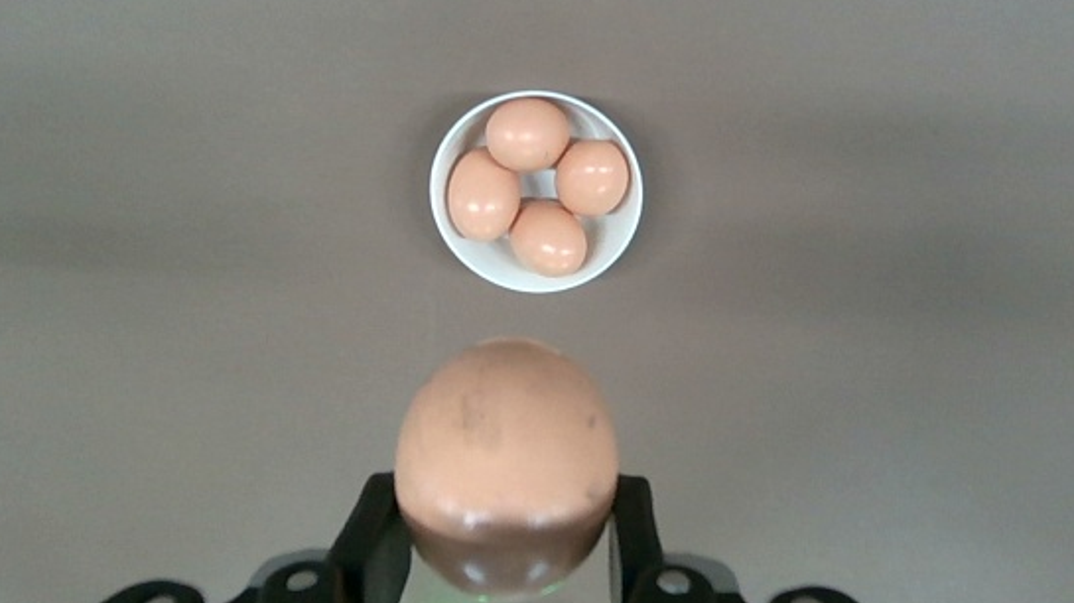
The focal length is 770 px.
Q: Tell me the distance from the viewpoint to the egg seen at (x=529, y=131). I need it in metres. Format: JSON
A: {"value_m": 0.409}
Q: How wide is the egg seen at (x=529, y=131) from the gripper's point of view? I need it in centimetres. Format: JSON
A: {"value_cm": 4.5}
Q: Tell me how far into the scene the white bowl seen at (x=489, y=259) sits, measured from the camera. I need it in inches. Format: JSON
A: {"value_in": 17.6}
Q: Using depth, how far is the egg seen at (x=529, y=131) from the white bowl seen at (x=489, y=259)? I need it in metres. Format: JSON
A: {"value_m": 0.083}
